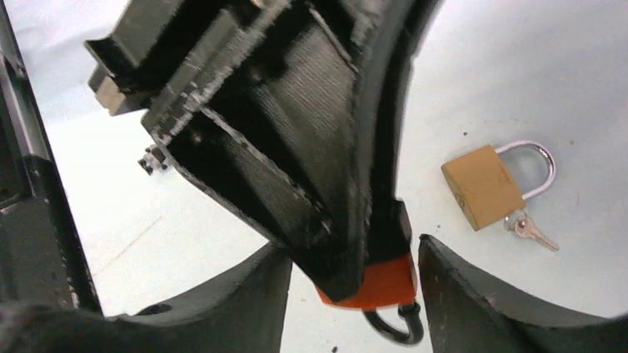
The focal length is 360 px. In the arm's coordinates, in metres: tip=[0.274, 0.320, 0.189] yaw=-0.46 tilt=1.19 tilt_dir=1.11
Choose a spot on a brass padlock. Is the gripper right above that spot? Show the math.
Brass padlock: pixel (489, 196)
Where the gripper would land: (354, 242)
Gap right in the image: about 0.119 m
Gap up in the image: about 0.070 m
Image right, in the arm's axes = (cos(yaw), sin(yaw)) = (cos(-0.46), sin(-0.46)) = (0.896, -0.444)
Image up, in the arm's axes = (-sin(yaw), cos(yaw)) = (0.444, 0.896)
Move = gap right * image right + gap up * image up = 0.119 * (0.896, -0.444) + 0.070 * (0.444, 0.896) = (0.138, 0.010) m
Target = tip + move = (0.274, 0.320) + (0.138, 0.010) = (0.412, 0.330) m
Length of the move = sqrt(0.138^2 + 0.010^2) = 0.138 m
Lined up (within 0.02 m)? 0.138 >= 0.02, so no
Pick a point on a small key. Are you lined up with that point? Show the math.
Small key: pixel (525, 229)
Where the gripper would land: (354, 242)
Gap right in the image: about 0.156 m
Gap up in the image: about 0.044 m
Image right, in the arm's axes = (cos(yaw), sin(yaw)) = (cos(-0.46), sin(-0.46)) = (0.896, -0.444)
Image up, in the arm's axes = (-sin(yaw), cos(yaw)) = (0.444, 0.896)
Move = gap right * image right + gap up * image up = 0.156 * (0.896, -0.444) + 0.044 * (0.444, 0.896) = (0.159, -0.030) m
Target = tip + move = (0.274, 0.320) + (0.159, -0.030) = (0.433, 0.290) m
Length of the move = sqrt(0.159^2 + (-0.030)^2) = 0.162 m
Lined up (within 0.02 m)? 0.162 >= 0.02, so no
